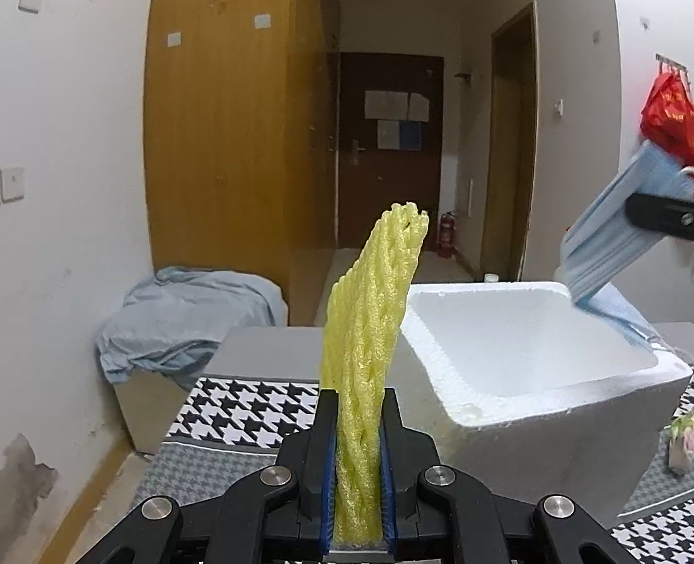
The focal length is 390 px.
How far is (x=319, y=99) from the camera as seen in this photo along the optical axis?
89.76 inches

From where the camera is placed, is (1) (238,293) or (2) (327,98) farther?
(2) (327,98)

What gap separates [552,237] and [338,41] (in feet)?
9.13

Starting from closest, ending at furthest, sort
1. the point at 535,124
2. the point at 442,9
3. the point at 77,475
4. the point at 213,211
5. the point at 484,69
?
the point at 77,475 → the point at 213,211 → the point at 535,124 → the point at 484,69 → the point at 442,9

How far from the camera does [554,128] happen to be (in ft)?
5.55

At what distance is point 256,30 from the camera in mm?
1189

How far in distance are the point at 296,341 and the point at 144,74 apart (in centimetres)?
136.1

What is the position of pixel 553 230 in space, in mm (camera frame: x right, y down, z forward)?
(1051, -270, 1772)

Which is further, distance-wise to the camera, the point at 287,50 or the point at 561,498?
the point at 287,50

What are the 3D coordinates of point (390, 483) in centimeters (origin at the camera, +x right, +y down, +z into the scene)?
(0.9, 4.4, 7.7)

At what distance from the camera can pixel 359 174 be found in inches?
149.85

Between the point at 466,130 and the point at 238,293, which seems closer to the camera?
the point at 238,293

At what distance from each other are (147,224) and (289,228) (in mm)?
599

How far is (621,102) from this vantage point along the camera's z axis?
109.7 cm

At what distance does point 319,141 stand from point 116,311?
1.63m

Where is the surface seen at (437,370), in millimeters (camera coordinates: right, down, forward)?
(45, 44, 185)

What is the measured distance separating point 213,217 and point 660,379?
4.848ft

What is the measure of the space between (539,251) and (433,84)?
2376 millimetres

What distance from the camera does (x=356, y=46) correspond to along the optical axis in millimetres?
3379

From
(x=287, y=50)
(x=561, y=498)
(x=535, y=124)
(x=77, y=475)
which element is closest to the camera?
(x=561, y=498)

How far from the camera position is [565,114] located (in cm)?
155.5

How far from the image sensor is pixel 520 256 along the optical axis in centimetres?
225.6

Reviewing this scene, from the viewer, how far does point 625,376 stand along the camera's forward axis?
0.17 m
